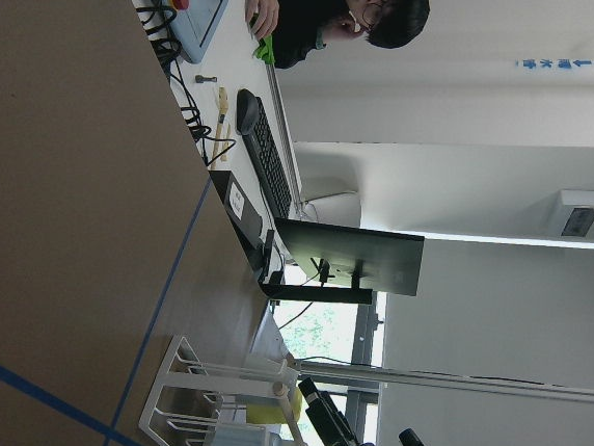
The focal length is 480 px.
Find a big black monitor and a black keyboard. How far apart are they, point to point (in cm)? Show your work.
Big black monitor: at (365, 261), depth: about 114.1 cm
Black keyboard: at (259, 142), depth: about 125.1 cm
Offset in the image plane: about 40.1 cm
Depth offset = 125.1 - 114.1 = 11.0 cm
Total distance = sqrt(offset in the image plane^2 + depth offset^2) = sqrt(40.1^2 + 11.0^2) = 41.6 cm
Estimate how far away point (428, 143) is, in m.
2.295
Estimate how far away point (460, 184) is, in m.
2.493
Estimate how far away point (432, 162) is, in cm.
238.9
